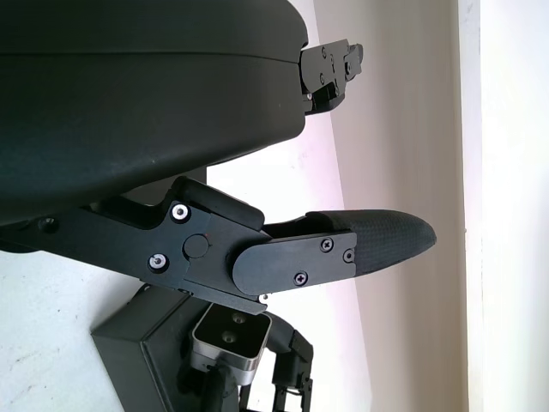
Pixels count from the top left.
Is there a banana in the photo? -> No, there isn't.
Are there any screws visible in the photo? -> Yes, there are.
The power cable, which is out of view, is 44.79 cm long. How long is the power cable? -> 44.79 cm
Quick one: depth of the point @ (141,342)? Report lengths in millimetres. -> 155 millimeters
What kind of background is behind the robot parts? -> Plain pale surfaces, white and beige.
